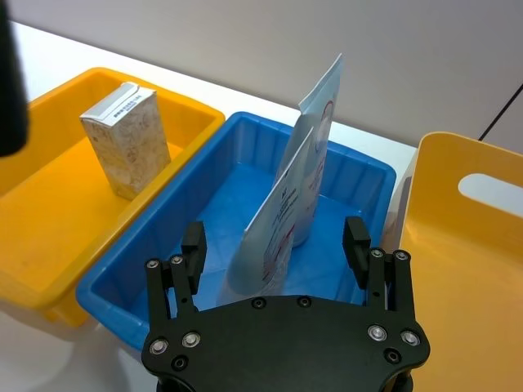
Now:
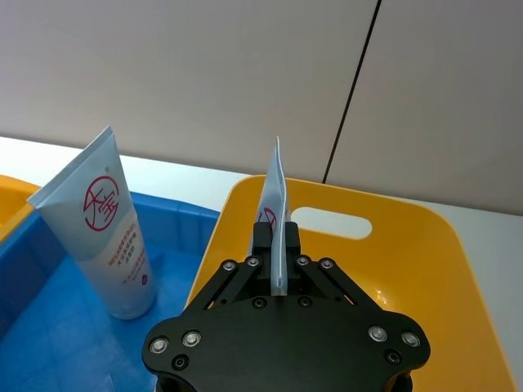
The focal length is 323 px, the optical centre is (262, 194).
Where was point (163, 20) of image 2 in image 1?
out of view
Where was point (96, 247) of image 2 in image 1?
[309, 168]
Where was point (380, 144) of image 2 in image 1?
out of view
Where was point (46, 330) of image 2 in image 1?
[213, 242]
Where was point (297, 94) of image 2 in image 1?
[480, 55]
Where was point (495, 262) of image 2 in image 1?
out of view
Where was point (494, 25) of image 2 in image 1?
out of view
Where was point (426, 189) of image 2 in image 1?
out of view
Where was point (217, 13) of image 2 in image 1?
out of view
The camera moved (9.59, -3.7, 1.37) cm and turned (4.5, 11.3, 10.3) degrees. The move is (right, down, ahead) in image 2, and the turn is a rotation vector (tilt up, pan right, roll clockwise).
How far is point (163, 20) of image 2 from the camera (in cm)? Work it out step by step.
In image 1: out of view, so can't triangulate
Depth ~ 33.1 cm
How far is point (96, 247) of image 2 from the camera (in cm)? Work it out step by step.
In image 1: (309, 168)
Lens distortion: small
With the camera's turn undone = (309, 168) rotated by (-4.5, -11.3, -10.3) degrees = (242, 191)
Disparity in x = 242 - 96 = 146 px
Pixels from centre = 242 - 262 = -20 px
Depth = (focal length * move right - pixels from centre * move ahead) / disparity = (323 * 9.59 - (-20) * 1.37) / 146 = (3097.57 - (-27.4)) / 146 = 3124.97 / 146 = 21.4 cm
